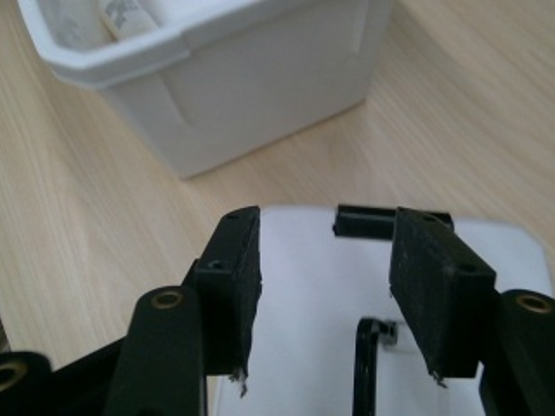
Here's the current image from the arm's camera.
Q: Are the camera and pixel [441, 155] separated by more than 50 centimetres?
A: no
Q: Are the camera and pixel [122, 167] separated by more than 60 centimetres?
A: no
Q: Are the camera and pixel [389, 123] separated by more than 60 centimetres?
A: no
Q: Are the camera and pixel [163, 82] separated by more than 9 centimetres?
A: yes
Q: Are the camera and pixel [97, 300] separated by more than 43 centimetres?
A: no
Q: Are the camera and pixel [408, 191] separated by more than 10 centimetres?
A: yes
